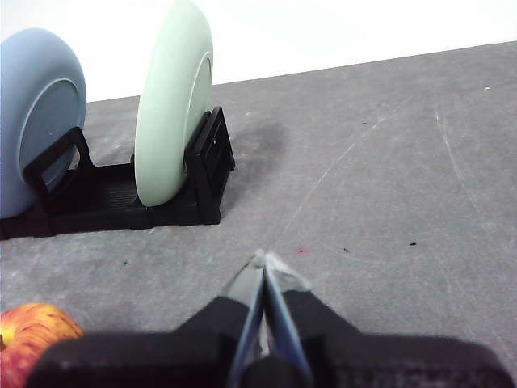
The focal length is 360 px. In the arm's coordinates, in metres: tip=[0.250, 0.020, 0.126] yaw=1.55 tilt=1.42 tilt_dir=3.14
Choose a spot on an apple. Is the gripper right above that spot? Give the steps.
Apple: pixel (31, 339)
Where the gripper would land: below the image
Error right in the image ≈ -0.132 m
Error up in the image ≈ 0.026 m
Image right, in the arm's axes = (cos(yaw), sin(yaw)) = (cos(1.55), sin(1.55)) = (0.021, 1.000)
Image up, in the arm's axes = (-sin(yaw), cos(yaw)) = (-1.000, 0.021)
Move = error right × image right + error up × image up = -0.132 × (0.021, 1.000) + 0.026 × (-1.000, 0.021) = (-0.029, -0.131) m
New position = tip + move = (0.250, 0.020) + (-0.029, -0.131) = (0.221, -0.111) m
Distance to move = √((-0.029)² + (-0.131)²) = 0.134 m
Lined up (within 0.02 m)? 0.134 ≥ 0.02, so no
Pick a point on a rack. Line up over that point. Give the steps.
Rack: pixel (120, 198)
Where the gripper would land: below the image
Error right in the image ≈ -0.180 m
Error up in the image ≈ 0.262 m
Image right, in the arm's axes = (cos(yaw), sin(yaw)) = (cos(1.55), sin(1.55)) = (0.021, 1.000)
Image up, in the arm's axes = (-sin(yaw), cos(yaw)) = (-1.000, 0.021)
Move = error right × image right + error up × image up = -0.180 × (0.021, 1.000) + 0.262 × (-1.000, 0.021) = (-0.266, -0.174) m
New position = tip + move = (0.250, 0.020) + (-0.266, -0.174) = (-0.016, -0.154) m
Distance to move = √((-0.266)² + (-0.174)²) = 0.318 m
Lined up before moving (within 0.02 m)? 0.318 ≥ 0.02, so no
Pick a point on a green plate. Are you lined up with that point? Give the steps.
Green plate: pixel (173, 105)
Where the gripper would land: below the image
Error right in the image ≈ -0.069 m
Error up in the image ≈ 0.174 m
Image right, in the arm's axes = (cos(yaw), sin(yaw)) = (cos(1.55), sin(1.55)) = (0.021, 1.000)
Image up, in the arm's axes = (-sin(yaw), cos(yaw)) = (-1.000, 0.021)
Move = error right × image right + error up × image up = -0.069 × (0.021, 1.000) + 0.174 × (-1.000, 0.021) = (-0.175, -0.065) m
New position = tip + move = (0.250, 0.020) + (-0.175, -0.065) = (0.075, -0.045) m
Distance to move = √((-0.175)² + (-0.065)²) = 0.187 m
Lined up (within 0.02 m)? 0.187 ≥ 0.02, so no
